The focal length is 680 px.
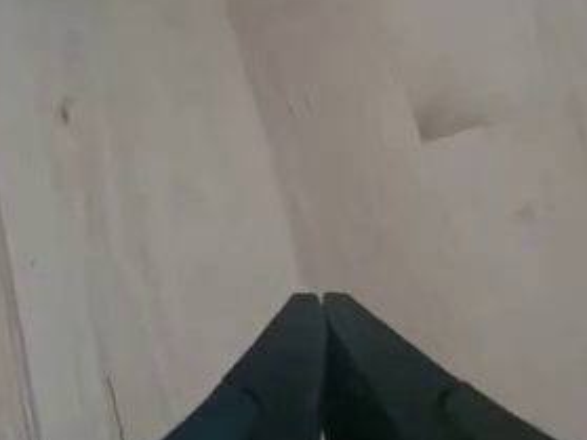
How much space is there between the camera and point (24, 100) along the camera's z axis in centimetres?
23.0

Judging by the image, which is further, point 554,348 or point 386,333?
point 554,348

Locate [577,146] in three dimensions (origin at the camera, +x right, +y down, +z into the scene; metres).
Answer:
(0.084, -0.022, 0.208)

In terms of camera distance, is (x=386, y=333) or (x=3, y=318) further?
(x=3, y=318)

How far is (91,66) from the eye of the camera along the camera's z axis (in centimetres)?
23.0

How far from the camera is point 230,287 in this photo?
210mm

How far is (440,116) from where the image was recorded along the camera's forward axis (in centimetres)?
21.4

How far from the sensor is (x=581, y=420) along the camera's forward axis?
19.2 centimetres

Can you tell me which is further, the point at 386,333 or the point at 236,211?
the point at 236,211

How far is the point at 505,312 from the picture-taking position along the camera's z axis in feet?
0.657

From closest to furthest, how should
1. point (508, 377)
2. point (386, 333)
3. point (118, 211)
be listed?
point (386, 333) < point (508, 377) < point (118, 211)

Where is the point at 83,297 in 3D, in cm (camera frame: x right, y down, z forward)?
(-6.7, 2.5, 21.4)

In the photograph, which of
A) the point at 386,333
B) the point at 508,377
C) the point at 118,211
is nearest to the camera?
the point at 386,333

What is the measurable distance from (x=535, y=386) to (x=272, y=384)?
141 mm

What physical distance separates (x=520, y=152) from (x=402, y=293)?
0.181 feet

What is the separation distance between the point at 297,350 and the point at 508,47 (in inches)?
6.35

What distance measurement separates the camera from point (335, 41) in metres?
0.222

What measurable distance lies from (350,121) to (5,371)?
0.135 meters

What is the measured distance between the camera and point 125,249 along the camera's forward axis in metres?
0.216

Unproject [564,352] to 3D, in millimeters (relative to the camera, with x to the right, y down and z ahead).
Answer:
(76, 37, 196)

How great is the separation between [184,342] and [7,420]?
0.062m

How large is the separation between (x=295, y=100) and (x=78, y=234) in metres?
0.083

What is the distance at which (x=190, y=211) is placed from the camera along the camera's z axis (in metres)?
0.216
